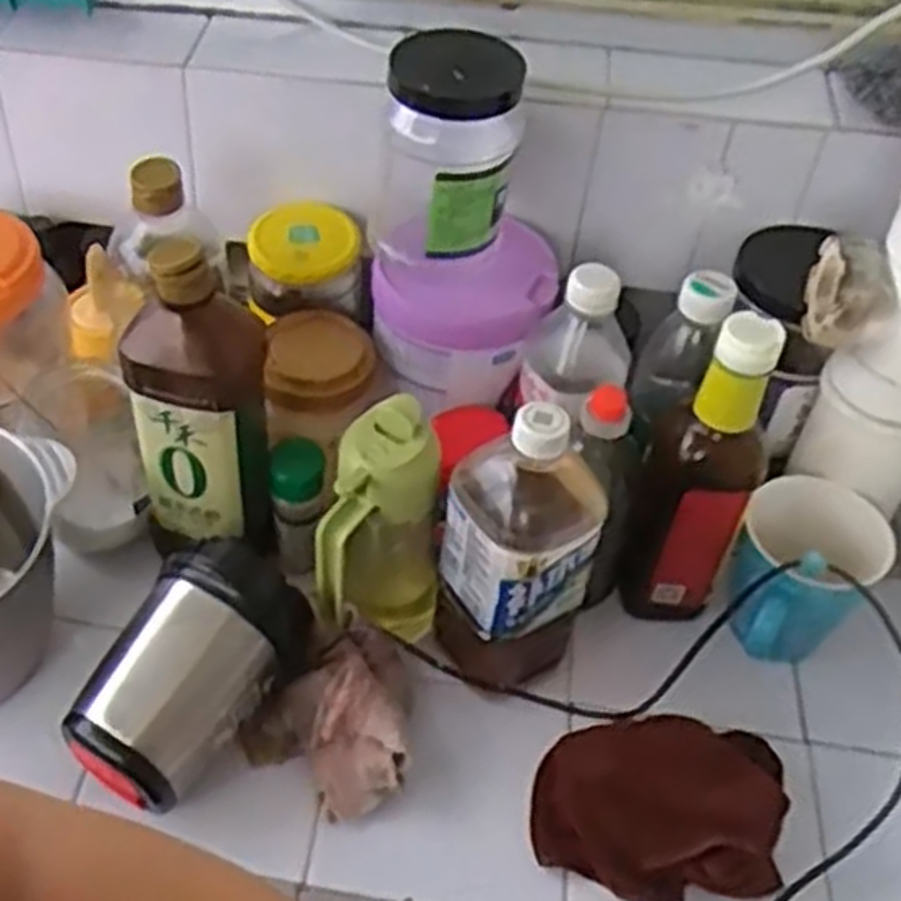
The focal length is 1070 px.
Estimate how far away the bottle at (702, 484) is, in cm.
68.7
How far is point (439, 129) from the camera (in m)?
0.682
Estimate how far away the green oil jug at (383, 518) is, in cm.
69.1
